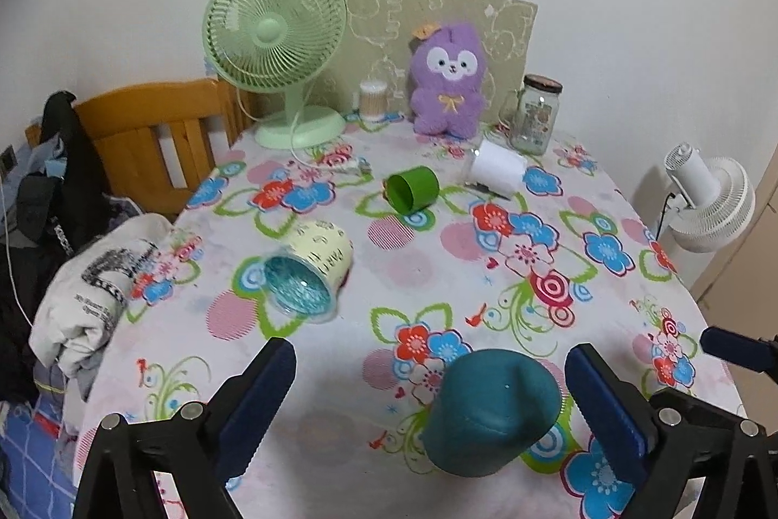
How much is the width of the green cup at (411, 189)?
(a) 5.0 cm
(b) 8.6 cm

(a) 5.0 cm

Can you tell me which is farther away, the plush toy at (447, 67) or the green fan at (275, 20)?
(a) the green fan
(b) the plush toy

(b) the plush toy

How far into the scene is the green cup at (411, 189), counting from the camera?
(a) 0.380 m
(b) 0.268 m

(a) 0.380 m

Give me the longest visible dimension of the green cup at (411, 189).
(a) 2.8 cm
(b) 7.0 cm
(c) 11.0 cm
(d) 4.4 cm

(b) 7.0 cm

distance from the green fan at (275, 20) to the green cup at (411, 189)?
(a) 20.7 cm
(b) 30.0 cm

(b) 30.0 cm

